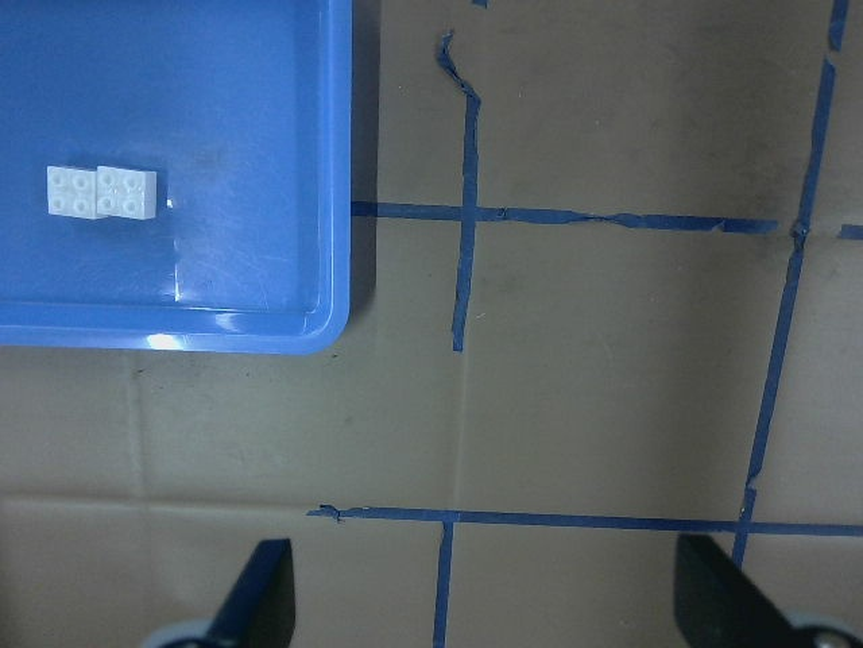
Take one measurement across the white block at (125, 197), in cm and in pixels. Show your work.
Real span: about 3.0 cm
Opposite edges: (123, 216), (128, 171)
Span in pixels = sqrt((128 - 123)^2 + (216 - 171)^2) = 45 px
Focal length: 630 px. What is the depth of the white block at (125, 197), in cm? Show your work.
Depth = focal length * real span / span in pixels = 630 * 3.0 / 45 = 42.0 cm
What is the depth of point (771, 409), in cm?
47.9
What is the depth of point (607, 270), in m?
0.452
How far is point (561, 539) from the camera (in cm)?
50.6
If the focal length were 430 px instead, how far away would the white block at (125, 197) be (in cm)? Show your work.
Depth = focal length * real span / span in pixels = 430 * 3.0 / 45 = 28.7 cm
